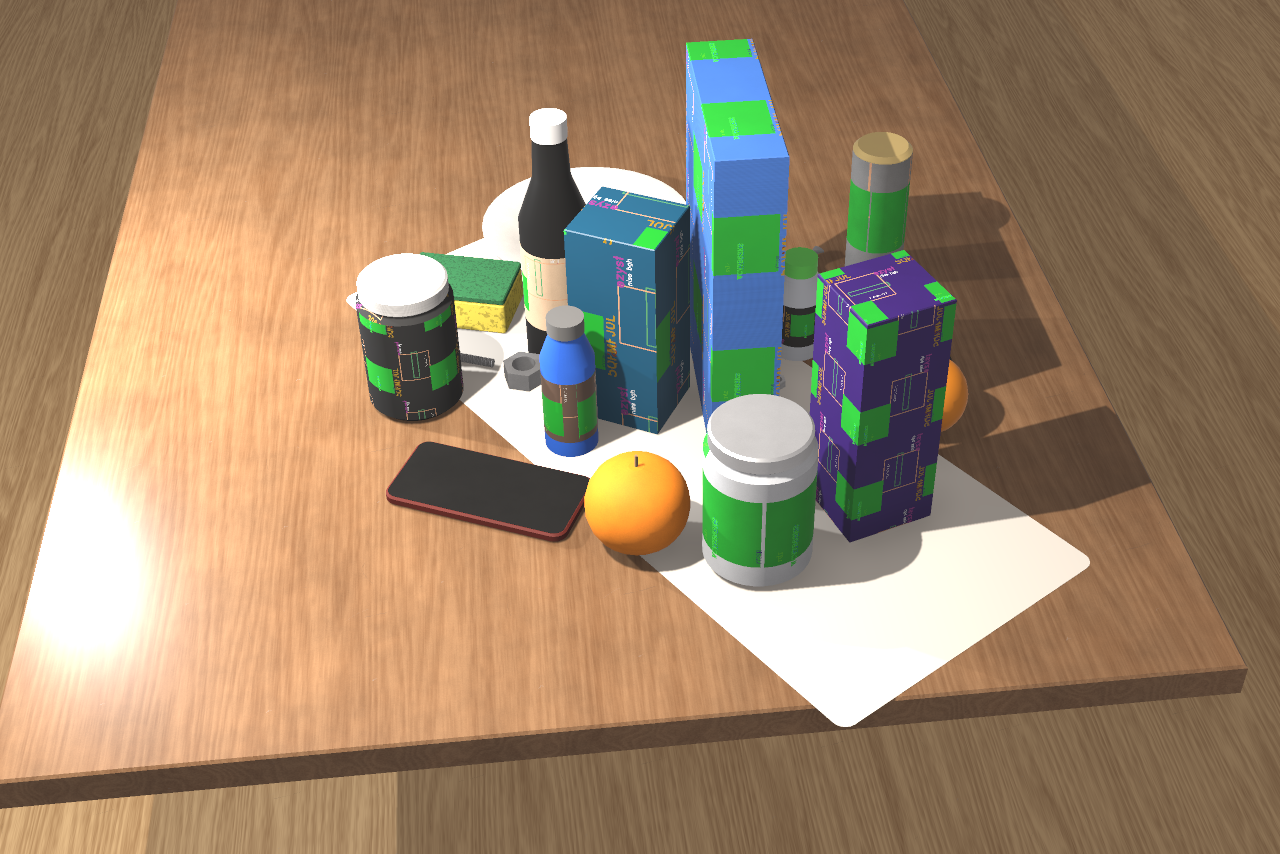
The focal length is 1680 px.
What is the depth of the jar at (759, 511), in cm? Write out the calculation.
Real span ≈ 14.2 cm
Endpoints: (758, 585), (761, 394)
Span in pixels = √((761 − 758)² + (585 − 394)²) = 191 px
Distance from the camera = focal length × real span ÷ span in pixels = 1680 × 14.2 ÷ 191 = 124.9 cm
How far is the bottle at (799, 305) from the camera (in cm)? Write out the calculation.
Real span ≈ 10.1 cm
Endpoints: (797, 360), (802, 247)
Span in pixels = √((802 − 797)² + (360 − 247)²) = 113 px
Distance from the camera = focal length × real span ÷ span in pixels = 1680 × 10.1 ÷ 113 = 150.2 cm
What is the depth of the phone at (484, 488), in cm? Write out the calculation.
Real span ≈ 15.5 cm
Endpoints: (400, 469), (580, 511)
Span in pixels = √((580 − 400)² + (511 − 469)²) = 185 px
Distance from the camera = focal length × real span ÷ span in pixels = 1680 × 15.5 ÷ 185 = 140.8 cm
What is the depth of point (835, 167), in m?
1.72
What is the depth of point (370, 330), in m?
1.36
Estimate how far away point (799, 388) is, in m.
1.44
